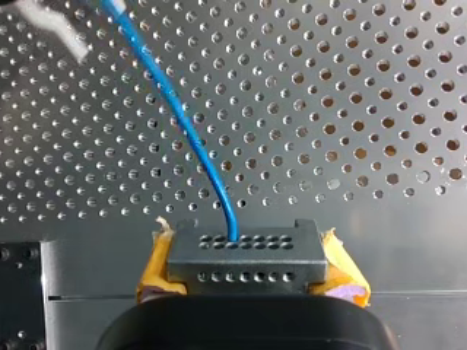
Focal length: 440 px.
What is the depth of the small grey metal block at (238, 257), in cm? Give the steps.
Real span ≈ 3.9 cm
Edge pixels: (168, 259), (324, 256)
Span in pixels = sqrt((324 - 168)^2 + (259 - 256)^2) = 156 px
Depth = focal length * real span / span in pixels = 440 * 3.9 / 156 = 11.0 cm
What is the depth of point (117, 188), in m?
0.364
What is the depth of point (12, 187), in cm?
39.3
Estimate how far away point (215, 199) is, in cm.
34.2
